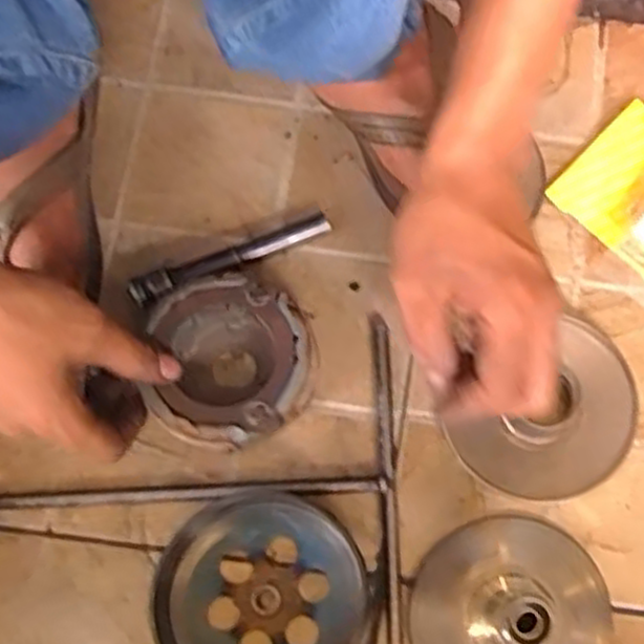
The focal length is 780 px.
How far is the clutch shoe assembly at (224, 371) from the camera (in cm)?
47.2
